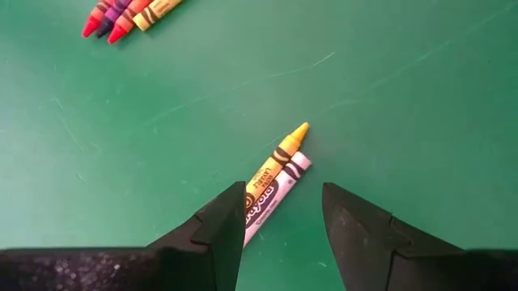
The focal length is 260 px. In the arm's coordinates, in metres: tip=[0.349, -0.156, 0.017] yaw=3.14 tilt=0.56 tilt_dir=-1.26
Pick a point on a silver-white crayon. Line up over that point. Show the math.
Silver-white crayon: pixel (273, 200)
Where the gripper would land: (288, 193)
Error right in the picture ≈ -0.007 m
Error up in the picture ≈ -0.003 m
Picture right, in the arm's axes = (cos(yaw), sin(yaw)) = (cos(3.14), sin(3.14)) = (-1.000, 0.002)
Picture up, in the arm's axes = (-sin(yaw), cos(yaw)) = (-0.002, -1.000)
Move = error right · picture right + error up · picture up = -0.007 · (-1.000, 0.002) + (-0.003) · (-0.002, -1.000) = (0.007, 0.003) m
New position = tip + move = (0.349, -0.156) + (0.007, 0.003) = (0.356, -0.153) m
Length of the move = √(0.007² + 0.003²) = 0.008 m
Lined up to begin with (within 0.02 m)? 0.008 < 0.02, so yes
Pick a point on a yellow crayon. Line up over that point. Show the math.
Yellow crayon: pixel (278, 158)
Where the gripper would land: (288, 193)
Error right in the picture ≈ -0.005 m
Error up in the picture ≈ 0.017 m
Picture right, in the arm's axes = (cos(yaw), sin(yaw)) = (cos(3.14), sin(3.14)) = (-1.000, 0.002)
Picture up, in the arm's axes = (-sin(yaw), cos(yaw)) = (-0.002, -1.000)
Move = error right · picture right + error up · picture up = -0.005 · (-1.000, 0.002) + 0.017 · (-0.002, -1.000) = (0.005, -0.017) m
New position = tip + move = (0.349, -0.156) + (0.005, -0.017) = (0.354, -0.173) m
Length of the move = √(0.005² + (-0.017)²) = 0.018 m
Lined up to begin with (within 0.02 m)? 0.018 < 0.02, so yes
